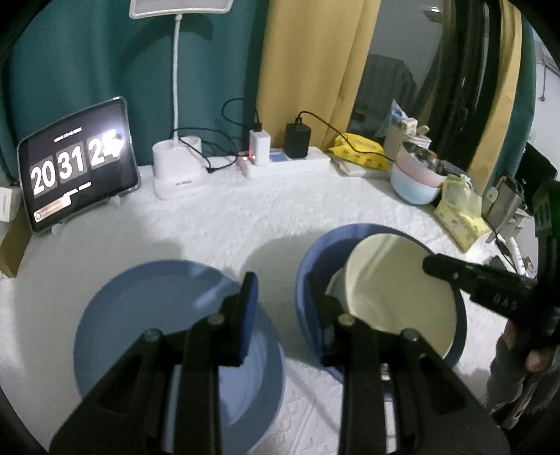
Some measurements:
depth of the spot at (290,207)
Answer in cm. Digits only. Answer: 34.3
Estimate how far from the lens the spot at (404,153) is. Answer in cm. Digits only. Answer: 33.9
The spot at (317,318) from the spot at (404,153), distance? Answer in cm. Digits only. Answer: 38.1
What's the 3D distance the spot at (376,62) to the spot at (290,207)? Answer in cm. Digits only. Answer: 87.3
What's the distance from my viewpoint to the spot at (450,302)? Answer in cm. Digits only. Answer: 13.6
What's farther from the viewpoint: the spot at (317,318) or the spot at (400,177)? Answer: spot at (400,177)
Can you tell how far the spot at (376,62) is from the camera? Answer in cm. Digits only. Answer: 67.4
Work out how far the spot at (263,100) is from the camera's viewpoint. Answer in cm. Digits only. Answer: 36.1
